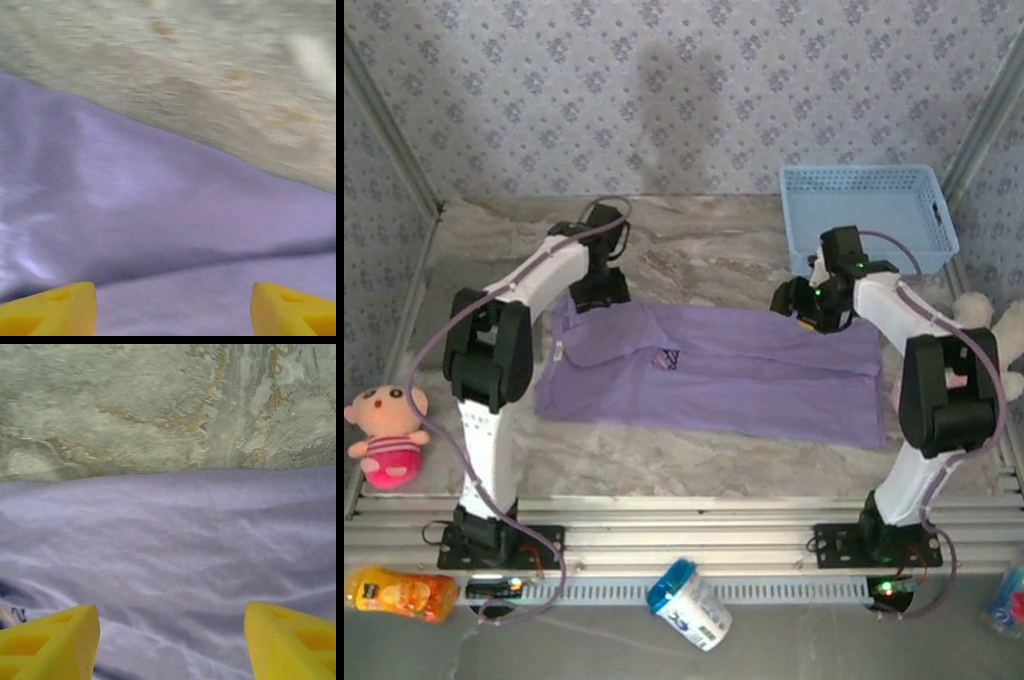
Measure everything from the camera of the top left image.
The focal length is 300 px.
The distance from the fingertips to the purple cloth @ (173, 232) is 1.7in.
